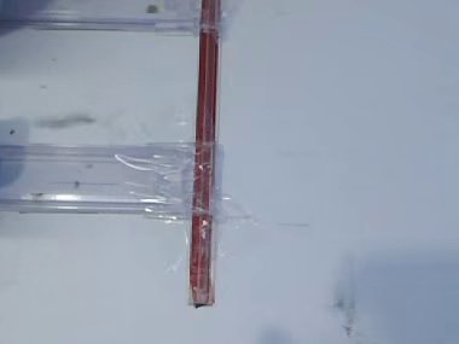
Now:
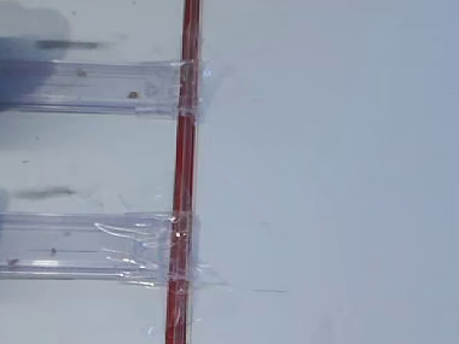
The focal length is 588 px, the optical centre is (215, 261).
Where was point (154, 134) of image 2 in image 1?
[174, 53]
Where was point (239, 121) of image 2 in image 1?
[265, 38]
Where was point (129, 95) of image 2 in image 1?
[148, 10]
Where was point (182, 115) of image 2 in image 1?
[205, 31]
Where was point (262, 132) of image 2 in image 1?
[289, 51]
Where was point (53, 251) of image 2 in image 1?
[77, 184]
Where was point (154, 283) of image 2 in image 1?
[177, 217]
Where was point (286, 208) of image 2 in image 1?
[313, 136]
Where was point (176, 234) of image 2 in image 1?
[200, 167]
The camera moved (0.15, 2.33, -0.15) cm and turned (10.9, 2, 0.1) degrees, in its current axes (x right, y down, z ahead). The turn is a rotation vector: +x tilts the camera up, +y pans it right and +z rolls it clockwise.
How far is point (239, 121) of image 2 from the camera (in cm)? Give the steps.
Match in image 1: (265, 38)
Lens distortion: small
Corrected for the turn = (265, 38) rotated by (-10.9, -2, -0.1) degrees = (242, 159)
Shift in y = 159 - 121 = 38 px
Pixels from centre = 159 - 261 = -102 px
Depth = (focal length * move down - pixels from centre * move ahead) / shift = (588 * 2.33 - (-102) * (-0.15)) / 38 = (1370.04 - 15.3) / 38 = 1354.74 / 38 = 35.7 cm
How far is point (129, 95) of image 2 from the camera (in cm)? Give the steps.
Match in image 1: (148, 10)
Lens distortion: small
Corrected for the turn = (148, 10) rotated by (-10.9, -2, -0.1) degrees = (131, 133)
Shift in y = 133 - 95 = 38 px
Pixels from centre = 133 - 261 = -128 px
Depth = (focal length * move down - pixels from centre * move ahead) / shift = (588 * 2.33 - (-128) * (-0.15)) / 38 = (1370.04 - 19.2) / 38 = 1350.84 / 38 = 35.5 cm
